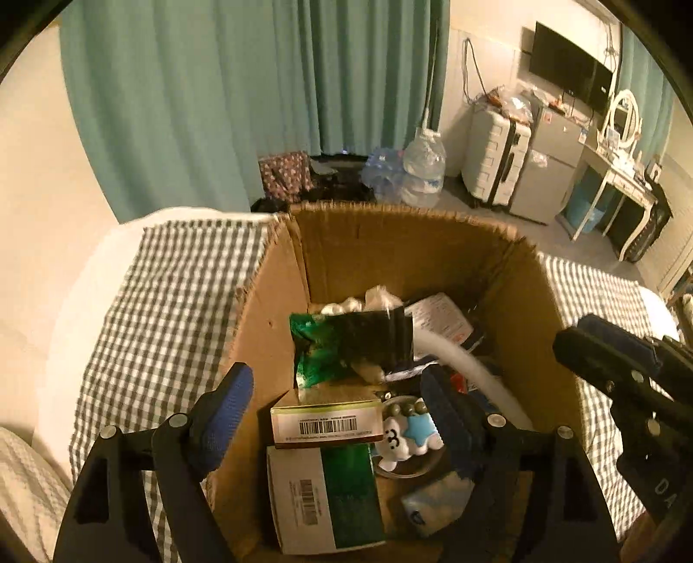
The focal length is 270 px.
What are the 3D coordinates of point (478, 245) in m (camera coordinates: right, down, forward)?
(0.122, -0.044, 0.202)

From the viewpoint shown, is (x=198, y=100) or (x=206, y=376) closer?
(x=206, y=376)

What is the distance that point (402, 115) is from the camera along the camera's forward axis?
1431 millimetres

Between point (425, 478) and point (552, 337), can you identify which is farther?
point (425, 478)

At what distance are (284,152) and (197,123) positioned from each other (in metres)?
0.901

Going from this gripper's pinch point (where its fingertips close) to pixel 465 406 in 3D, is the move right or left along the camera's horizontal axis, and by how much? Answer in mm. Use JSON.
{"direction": "right", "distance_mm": 43}

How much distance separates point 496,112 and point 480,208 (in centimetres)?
62.4

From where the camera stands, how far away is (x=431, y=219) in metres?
0.194

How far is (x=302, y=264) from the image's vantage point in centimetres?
24.4

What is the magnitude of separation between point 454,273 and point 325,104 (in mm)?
1749

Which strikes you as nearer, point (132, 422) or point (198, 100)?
point (132, 422)

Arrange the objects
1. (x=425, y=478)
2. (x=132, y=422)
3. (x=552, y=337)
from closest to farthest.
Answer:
1. (x=552, y=337)
2. (x=425, y=478)
3. (x=132, y=422)

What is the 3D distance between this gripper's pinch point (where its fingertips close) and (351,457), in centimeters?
7.6

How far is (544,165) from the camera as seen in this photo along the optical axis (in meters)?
1.039

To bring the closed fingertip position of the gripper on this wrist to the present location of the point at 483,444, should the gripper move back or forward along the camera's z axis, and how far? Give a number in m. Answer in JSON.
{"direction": "back", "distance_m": 0.070}

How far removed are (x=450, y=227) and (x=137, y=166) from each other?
2.320 ft

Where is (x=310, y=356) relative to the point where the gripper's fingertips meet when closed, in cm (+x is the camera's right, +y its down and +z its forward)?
(-2.3, 2.0, 11.0)

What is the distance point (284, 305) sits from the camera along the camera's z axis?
0.704 feet

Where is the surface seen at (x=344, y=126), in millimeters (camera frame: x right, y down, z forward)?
(58, -1184, 1583)

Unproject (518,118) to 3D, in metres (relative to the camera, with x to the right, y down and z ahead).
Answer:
(0.971, -0.954, 0.923)

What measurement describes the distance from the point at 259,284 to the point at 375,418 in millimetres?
111

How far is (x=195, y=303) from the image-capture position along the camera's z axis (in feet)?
1.043

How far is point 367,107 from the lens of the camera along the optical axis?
4.699 feet

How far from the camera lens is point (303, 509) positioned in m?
0.134

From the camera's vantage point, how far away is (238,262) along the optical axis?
13.76 inches

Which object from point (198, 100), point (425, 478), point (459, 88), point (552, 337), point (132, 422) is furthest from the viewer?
point (459, 88)

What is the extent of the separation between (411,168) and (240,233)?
1168 mm
